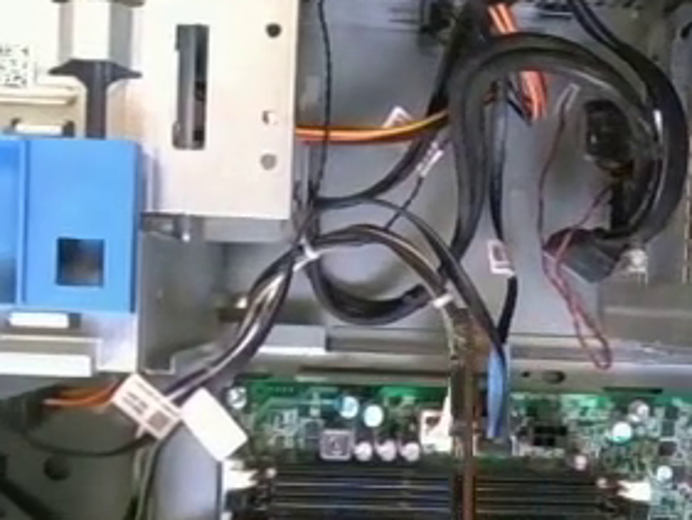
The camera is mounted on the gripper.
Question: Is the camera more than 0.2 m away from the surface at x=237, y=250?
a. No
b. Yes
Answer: b. Yes

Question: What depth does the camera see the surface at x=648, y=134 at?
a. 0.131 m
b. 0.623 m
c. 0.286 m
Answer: c. 0.286 m

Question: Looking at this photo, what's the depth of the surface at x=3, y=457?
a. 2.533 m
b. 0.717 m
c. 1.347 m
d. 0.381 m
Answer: d. 0.381 m

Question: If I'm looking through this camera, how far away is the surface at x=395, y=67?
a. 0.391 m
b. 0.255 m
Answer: a. 0.391 m

